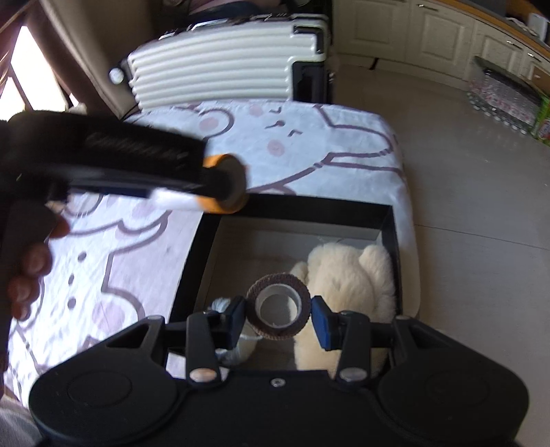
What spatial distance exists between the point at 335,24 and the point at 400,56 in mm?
358

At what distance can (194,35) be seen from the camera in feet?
1.28

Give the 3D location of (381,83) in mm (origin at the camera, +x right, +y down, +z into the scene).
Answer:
(453, -700, 936)

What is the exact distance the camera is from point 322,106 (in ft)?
1.54

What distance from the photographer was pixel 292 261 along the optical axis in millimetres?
295

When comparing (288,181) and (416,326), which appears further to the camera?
(288,181)

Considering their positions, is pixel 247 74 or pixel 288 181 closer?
pixel 288 181

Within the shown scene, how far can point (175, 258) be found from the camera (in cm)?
31.1

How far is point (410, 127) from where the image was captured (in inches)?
29.00

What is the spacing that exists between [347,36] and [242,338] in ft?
4.38

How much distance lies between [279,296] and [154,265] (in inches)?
9.18

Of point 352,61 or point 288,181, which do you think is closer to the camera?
point 288,181

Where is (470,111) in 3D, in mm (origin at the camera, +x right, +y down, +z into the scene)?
(874, -586, 826)

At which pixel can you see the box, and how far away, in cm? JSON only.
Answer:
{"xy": [388, 220], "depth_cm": 24.8}

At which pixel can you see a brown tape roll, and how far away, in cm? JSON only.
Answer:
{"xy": [279, 309], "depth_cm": 13.8}

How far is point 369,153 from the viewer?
396 mm

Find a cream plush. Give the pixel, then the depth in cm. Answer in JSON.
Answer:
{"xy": [347, 275], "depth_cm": 21.1}

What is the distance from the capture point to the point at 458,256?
0.47 meters

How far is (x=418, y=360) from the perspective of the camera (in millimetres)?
56

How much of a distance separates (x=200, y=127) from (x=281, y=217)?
1.051 feet
